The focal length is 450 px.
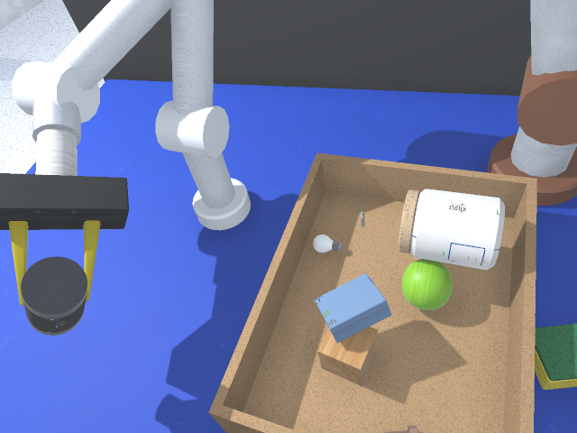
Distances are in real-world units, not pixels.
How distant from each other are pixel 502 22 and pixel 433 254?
17.38 inches

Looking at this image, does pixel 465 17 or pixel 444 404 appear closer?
pixel 444 404

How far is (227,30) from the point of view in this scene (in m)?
0.883

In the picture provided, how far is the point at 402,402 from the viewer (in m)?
0.516

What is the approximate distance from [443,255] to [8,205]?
0.476m

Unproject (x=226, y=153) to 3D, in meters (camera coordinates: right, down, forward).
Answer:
(-0.116, -0.118, 0.839)

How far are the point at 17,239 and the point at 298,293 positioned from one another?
1.149 feet

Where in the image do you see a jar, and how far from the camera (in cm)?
(452, 227), 51.4 cm

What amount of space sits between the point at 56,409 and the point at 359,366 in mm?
393

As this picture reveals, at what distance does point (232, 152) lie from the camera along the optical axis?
83.9 centimetres

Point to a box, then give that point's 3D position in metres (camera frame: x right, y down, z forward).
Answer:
[352, 308], at (0.071, 0.102, 0.503)

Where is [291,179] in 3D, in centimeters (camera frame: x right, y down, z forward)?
(0.5, -6.3, 77.1)

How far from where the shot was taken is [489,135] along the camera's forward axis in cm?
77.0

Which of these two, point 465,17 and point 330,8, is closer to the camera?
point 465,17

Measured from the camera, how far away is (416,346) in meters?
0.555

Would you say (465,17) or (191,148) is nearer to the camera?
(191,148)

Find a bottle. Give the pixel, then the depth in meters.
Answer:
(54, 295), 0.398 meters

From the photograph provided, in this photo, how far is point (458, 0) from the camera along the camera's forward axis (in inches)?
28.59

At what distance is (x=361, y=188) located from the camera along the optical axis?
0.708m

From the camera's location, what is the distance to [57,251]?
29.27 inches

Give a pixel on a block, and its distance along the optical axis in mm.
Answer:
(349, 354), 506 mm
